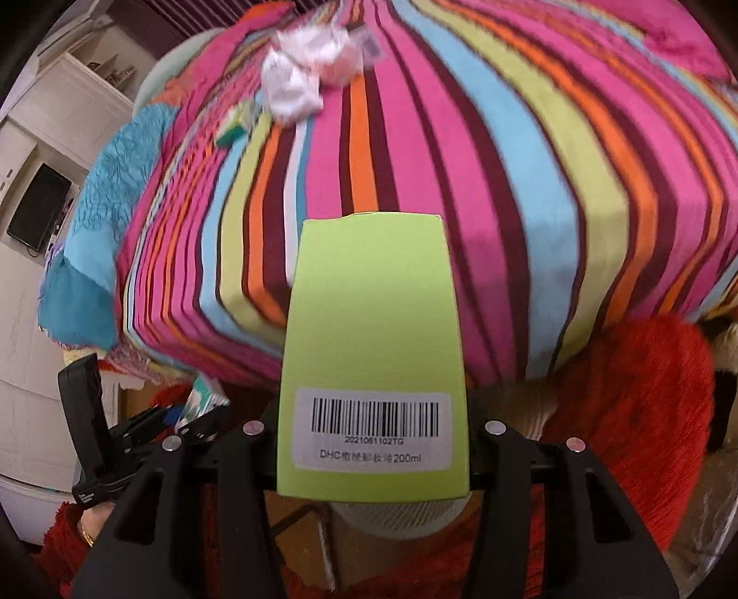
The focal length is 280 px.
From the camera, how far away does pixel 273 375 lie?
1.187 feet

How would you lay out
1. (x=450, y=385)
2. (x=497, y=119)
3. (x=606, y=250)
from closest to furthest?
(x=450, y=385) → (x=606, y=250) → (x=497, y=119)

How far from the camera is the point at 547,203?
0.406 feet

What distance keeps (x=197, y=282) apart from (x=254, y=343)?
0.279 feet

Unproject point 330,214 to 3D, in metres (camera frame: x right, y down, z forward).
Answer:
(-0.029, -0.057, 0.178)

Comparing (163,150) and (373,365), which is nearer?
(373,365)

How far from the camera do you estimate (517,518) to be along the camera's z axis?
42mm

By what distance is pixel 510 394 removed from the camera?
1.682 feet

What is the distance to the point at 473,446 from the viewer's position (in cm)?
7.5

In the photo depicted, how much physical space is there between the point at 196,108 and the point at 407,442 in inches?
34.94

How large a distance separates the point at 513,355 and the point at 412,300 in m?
0.215

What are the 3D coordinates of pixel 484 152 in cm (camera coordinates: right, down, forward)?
(6.5, -8.8, 14.2)

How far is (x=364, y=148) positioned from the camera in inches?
7.11

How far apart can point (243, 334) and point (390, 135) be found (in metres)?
0.213

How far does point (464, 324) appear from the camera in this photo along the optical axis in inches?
7.68

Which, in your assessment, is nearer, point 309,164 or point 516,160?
point 516,160

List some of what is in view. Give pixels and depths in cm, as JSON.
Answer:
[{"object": "green box", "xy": [374, 323], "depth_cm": 7.9}, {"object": "small green packet", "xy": [235, 125], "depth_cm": 27.6}]

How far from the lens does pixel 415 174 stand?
0.158 m
